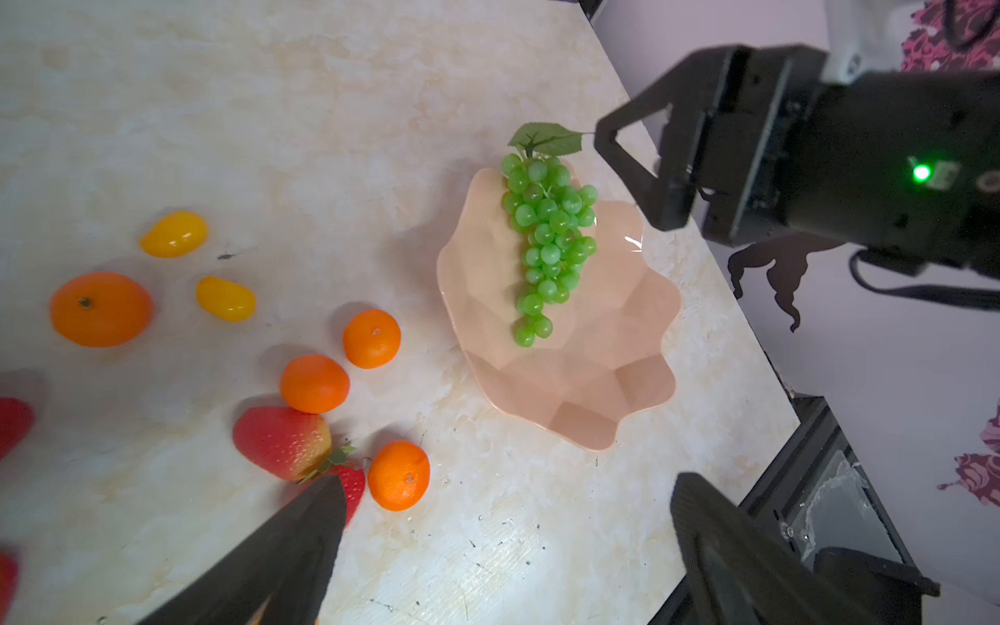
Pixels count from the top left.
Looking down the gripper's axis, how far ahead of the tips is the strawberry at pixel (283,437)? Looks like 9.9 cm.
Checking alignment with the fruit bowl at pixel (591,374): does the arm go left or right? Right for the fruit bowl.
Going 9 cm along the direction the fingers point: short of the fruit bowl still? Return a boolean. true
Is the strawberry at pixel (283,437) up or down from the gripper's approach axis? To aim directly at the strawberry at pixel (283,437), the end effector must shift, in its own frame, down.
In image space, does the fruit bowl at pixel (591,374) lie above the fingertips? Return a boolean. True.
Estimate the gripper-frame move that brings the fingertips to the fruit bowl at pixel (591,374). Shift 8.9 cm right, 13.1 cm down and 21.8 cm forward.
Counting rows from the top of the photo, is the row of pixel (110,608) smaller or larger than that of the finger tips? The row number is larger for pixel (110,608).
